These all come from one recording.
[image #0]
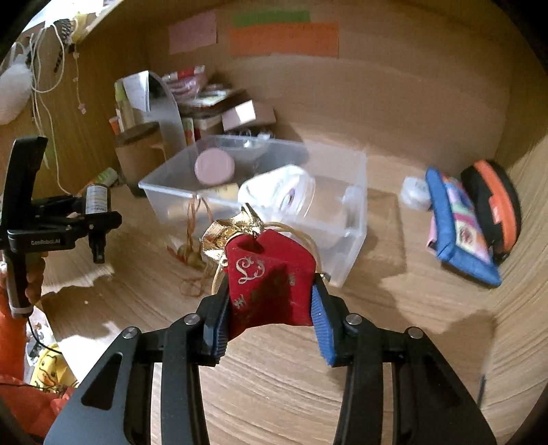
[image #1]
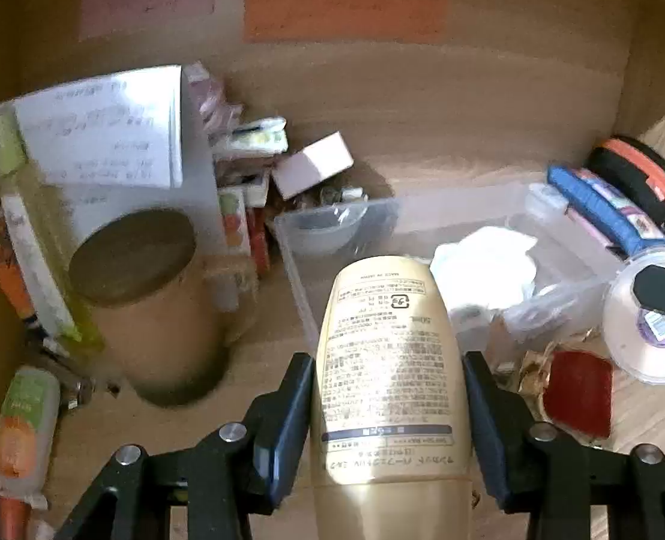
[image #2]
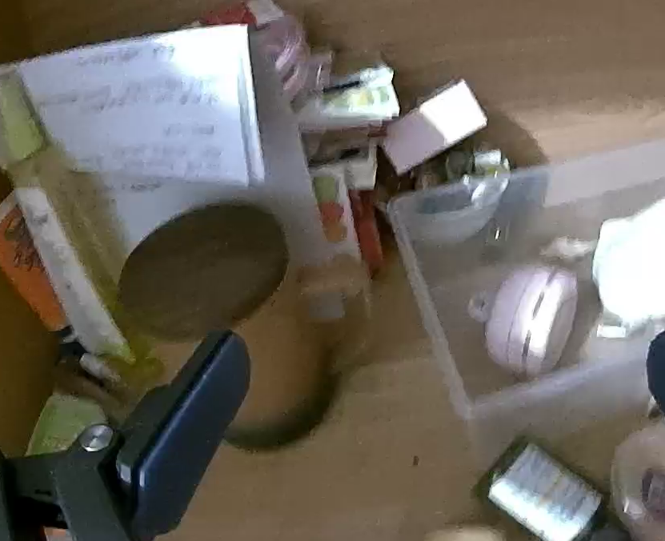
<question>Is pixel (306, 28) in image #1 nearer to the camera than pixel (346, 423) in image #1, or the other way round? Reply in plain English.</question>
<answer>Between pixel (346, 423) in image #1 and pixel (306, 28) in image #1, the one closer to the camera is pixel (346, 423) in image #1.</answer>
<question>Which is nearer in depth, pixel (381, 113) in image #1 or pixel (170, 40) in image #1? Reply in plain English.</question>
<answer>In the comparison between pixel (381, 113) in image #1 and pixel (170, 40) in image #1, the closer to the camera is pixel (170, 40) in image #1.</answer>
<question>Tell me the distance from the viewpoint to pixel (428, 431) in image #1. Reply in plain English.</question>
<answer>The camera is separated from pixel (428, 431) in image #1 by 3.4 inches.</answer>
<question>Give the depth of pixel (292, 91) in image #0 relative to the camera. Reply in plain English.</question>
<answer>Seen from the camera, pixel (292, 91) in image #0 lies at a depth of 12.5 inches.</answer>
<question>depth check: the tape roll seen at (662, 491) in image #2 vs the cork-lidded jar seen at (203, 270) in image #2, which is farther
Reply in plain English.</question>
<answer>Comparing the cork-lidded jar seen at (203, 270) in image #2 and the tape roll seen at (662, 491) in image #2, the more distant object is the cork-lidded jar.</answer>
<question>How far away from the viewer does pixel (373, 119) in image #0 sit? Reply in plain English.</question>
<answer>The estimated depth of pixel (373, 119) in image #0 from the camera is 11.4 inches.</answer>
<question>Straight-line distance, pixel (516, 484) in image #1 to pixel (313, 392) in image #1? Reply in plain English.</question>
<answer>Pixel (313, 392) in image #1 lies at a distance from pixel (516, 484) in image #1 of about 2.5 inches.</answer>
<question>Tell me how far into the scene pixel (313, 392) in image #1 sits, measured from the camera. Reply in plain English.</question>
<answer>Along the camera's viewing axis, pixel (313, 392) in image #1 is 4.2 inches out.</answer>
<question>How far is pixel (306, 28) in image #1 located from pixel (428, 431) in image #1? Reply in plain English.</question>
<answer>The estimated distance from pixel (428, 431) in image #1 to pixel (306, 28) in image #1 is 14.0 inches.</answer>
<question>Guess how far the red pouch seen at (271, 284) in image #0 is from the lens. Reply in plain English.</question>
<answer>The estimated depth of the red pouch seen at (271, 284) in image #0 from the camera is 3.9 inches.</answer>
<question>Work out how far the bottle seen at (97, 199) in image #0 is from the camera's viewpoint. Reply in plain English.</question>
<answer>The bottle seen at (97, 199) in image #0 is at a depth of 6.8 inches.</answer>
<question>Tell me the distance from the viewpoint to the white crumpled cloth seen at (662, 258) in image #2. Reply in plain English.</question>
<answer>In camera coordinates, the white crumpled cloth seen at (662, 258) in image #2 has a depth of 9.6 inches.</answer>
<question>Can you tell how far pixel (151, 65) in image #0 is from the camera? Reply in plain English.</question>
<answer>The range from the camera to pixel (151, 65) in image #0 is 14.3 inches.</answer>
